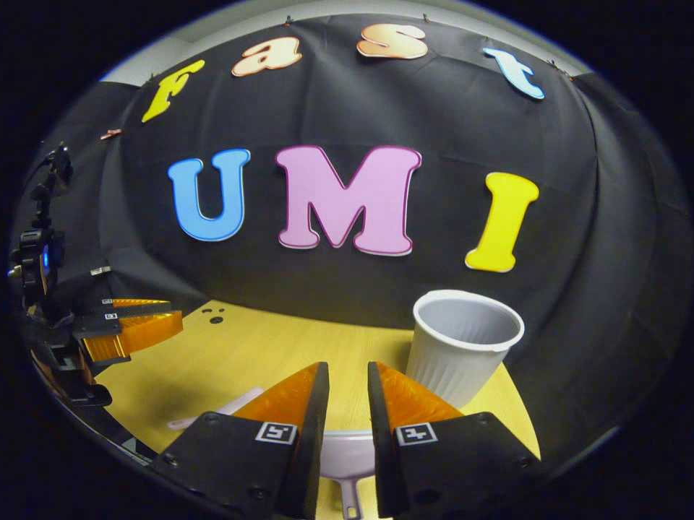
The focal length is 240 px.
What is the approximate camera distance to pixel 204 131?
17.82 inches

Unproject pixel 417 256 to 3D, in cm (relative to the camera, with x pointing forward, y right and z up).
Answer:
(55.9, 17.6, 1.0)

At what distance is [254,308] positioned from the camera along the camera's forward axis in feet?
2.398

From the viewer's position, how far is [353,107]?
1.377 feet

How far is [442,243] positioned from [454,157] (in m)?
0.242

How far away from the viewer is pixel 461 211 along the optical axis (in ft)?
1.602

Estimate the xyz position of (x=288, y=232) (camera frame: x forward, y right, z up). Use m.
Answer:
(0.583, -0.153, 0.080)

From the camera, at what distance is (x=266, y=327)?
654mm

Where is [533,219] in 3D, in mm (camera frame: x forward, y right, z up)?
(447, 484, 123)

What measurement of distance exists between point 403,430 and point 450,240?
0.533 metres

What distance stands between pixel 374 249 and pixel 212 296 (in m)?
0.600

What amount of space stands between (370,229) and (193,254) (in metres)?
0.579

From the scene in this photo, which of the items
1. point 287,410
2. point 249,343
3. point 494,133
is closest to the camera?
point 287,410

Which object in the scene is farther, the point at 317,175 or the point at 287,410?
the point at 317,175

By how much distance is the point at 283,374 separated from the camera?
45.5 cm

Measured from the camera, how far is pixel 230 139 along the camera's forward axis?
0.461 meters

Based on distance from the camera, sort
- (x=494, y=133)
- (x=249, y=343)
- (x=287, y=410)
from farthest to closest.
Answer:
(x=249, y=343), (x=494, y=133), (x=287, y=410)

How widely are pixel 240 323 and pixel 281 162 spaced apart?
556 millimetres

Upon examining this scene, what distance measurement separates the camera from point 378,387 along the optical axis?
0.109 metres

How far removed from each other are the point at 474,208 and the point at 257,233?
1.840 ft

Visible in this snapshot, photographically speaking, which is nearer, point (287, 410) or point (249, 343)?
point (287, 410)

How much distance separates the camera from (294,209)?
55.2 centimetres
